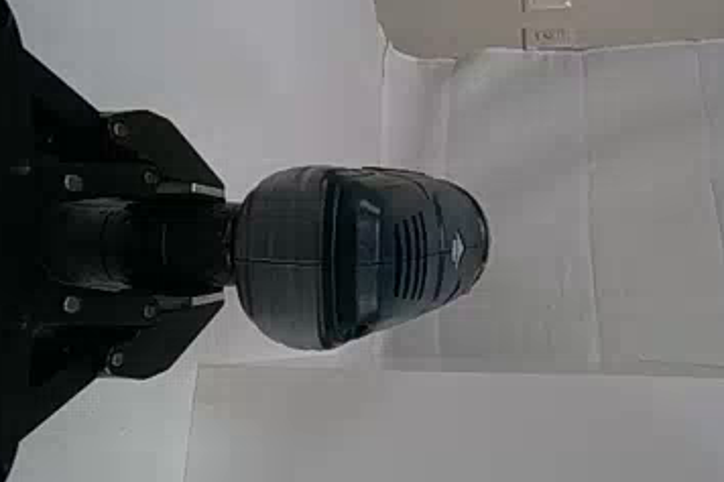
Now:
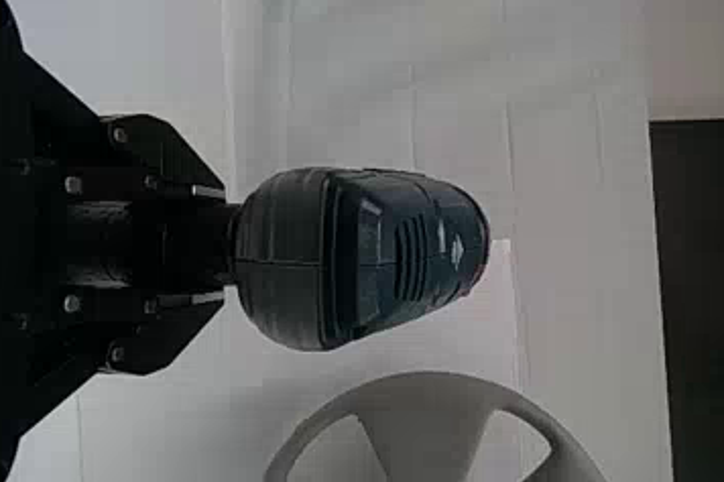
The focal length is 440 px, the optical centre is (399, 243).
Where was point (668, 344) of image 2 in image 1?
out of view
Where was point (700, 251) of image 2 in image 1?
out of view
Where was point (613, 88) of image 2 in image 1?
out of view
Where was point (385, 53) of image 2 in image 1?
[554, 128]
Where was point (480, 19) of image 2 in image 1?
[671, 85]
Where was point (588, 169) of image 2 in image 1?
out of view
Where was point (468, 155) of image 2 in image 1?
[664, 243]
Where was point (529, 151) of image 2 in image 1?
out of view
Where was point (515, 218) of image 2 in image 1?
out of view
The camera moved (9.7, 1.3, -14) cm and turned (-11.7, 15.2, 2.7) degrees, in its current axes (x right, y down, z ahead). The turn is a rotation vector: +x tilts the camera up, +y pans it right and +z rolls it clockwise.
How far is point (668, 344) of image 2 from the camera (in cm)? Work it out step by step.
Match in image 1: out of view, so can't triangulate
Depth ~ 109.3 cm
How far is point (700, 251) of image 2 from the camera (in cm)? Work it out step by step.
Match in image 1: out of view, so can't triangulate
Depth ~ 111.3 cm
